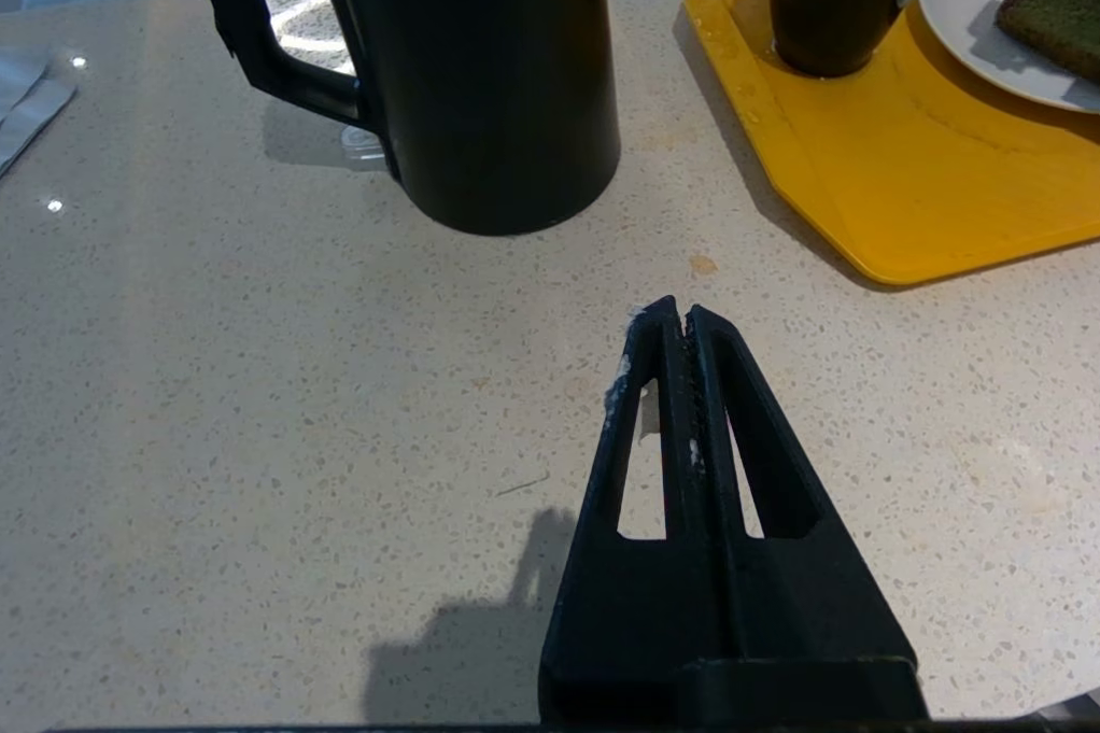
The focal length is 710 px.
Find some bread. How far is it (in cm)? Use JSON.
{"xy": [1087, 10], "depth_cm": 41.9}
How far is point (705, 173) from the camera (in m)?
0.418
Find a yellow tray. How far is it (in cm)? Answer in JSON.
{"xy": [948, 180], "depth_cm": 41.1}
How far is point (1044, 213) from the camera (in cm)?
39.8
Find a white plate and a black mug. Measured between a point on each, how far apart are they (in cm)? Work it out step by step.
White plate: pixel (987, 56), depth ≈ 45.0 cm
Black mug: pixel (480, 90), depth ≈ 31.4 cm
Offset across the image ≈ 30.9 cm
Depth offset = 45.0 − 31.4 = 13.6 cm
Straight-line distance = √(offset across the image² + depth offset²) = √(30.9² + 13.6²) = 33.8 cm
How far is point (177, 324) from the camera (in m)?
0.367
